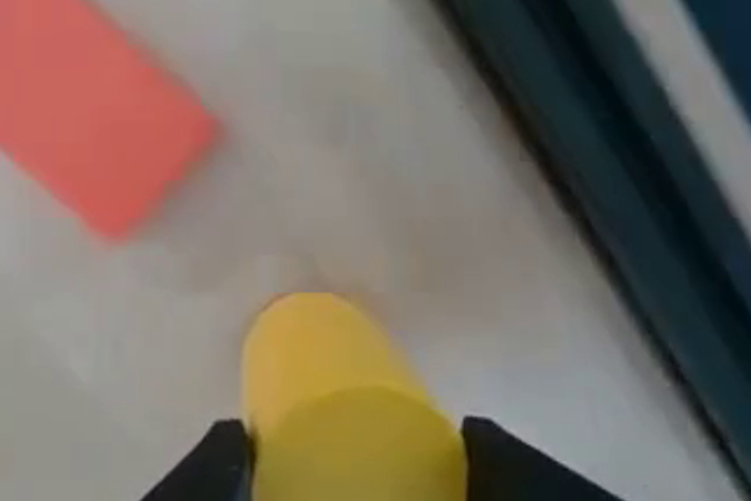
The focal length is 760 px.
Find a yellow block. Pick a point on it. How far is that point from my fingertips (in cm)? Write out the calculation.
Where the fingertips would meet: pixel (346, 468), depth ~ 10.9 cm
Yellow block: pixel (361, 467), depth ~ 9.9 cm
Ahead = object depth - fingertip depth = 9.9 - 10.9 = -1.0 cm
Right of the fingertips ~ 0.1 cm
Down from the fingertips ~ -0.2 cm
Straight-line distance = sqrt(ahead**2 + right**2 + down**2) = sqrt((-1.0)**2 + 0.1**2 + (-0.2)**2) = 1.0 cm
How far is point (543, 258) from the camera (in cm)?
14.8
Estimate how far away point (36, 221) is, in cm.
15.0
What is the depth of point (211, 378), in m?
0.16
